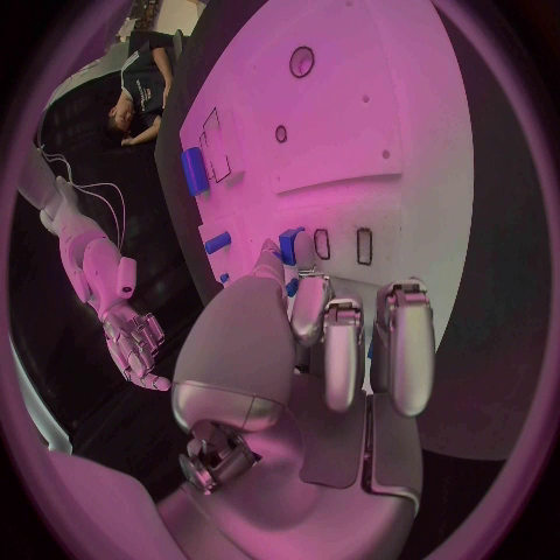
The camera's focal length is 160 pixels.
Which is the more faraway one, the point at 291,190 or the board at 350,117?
the point at 291,190
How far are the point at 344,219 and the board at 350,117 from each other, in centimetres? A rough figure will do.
about 6 cm
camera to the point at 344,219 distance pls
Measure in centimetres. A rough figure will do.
about 11 cm
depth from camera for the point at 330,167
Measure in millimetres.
about 101 mm
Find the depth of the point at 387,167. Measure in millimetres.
about 76 mm
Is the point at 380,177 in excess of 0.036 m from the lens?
yes
